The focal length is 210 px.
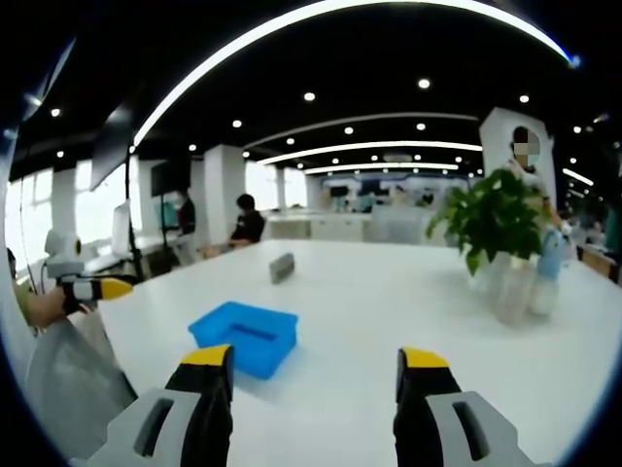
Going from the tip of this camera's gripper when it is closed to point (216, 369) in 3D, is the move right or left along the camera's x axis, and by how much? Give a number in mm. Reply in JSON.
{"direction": "left", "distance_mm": 66}

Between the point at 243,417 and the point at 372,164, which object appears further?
the point at 372,164

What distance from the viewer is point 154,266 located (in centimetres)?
206.8

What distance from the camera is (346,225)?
273.8 centimetres

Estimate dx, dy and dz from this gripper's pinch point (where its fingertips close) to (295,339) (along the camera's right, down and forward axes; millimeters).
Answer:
(-36, 99, 213)

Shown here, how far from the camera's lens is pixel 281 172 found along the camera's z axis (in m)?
5.613

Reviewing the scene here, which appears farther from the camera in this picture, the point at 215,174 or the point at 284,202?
the point at 284,202

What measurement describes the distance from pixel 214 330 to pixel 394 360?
0.331m

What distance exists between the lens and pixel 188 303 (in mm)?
489

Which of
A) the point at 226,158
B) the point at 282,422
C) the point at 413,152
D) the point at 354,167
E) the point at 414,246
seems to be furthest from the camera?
the point at 354,167

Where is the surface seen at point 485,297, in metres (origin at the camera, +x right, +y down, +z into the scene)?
(0.466, 0.133, 0.403)

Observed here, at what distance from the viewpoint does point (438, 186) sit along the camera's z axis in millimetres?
4446

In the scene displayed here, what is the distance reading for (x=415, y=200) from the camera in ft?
15.722

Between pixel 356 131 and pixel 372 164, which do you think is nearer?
pixel 356 131

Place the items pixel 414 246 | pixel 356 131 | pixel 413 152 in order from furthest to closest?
1. pixel 413 152
2. pixel 356 131
3. pixel 414 246

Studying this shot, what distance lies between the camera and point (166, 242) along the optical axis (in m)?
1.623

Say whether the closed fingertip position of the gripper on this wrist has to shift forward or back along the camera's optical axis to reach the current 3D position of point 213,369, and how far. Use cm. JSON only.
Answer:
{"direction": "back", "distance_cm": 2.3}

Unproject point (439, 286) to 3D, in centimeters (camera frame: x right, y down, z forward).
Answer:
(36.9, 11.2, 51.6)

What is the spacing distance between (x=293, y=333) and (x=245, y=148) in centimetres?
457.9

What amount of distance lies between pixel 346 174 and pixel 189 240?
456.1cm

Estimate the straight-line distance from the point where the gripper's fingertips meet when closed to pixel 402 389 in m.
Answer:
0.064

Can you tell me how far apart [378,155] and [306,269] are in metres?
5.193

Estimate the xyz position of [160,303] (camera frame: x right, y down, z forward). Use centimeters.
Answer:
(-45.3, 16.3, 47.1)

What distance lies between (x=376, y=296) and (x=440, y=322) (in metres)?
0.191

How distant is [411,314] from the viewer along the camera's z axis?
1.324 feet

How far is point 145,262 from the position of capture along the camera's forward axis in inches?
79.21

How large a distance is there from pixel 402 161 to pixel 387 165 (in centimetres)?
45.1
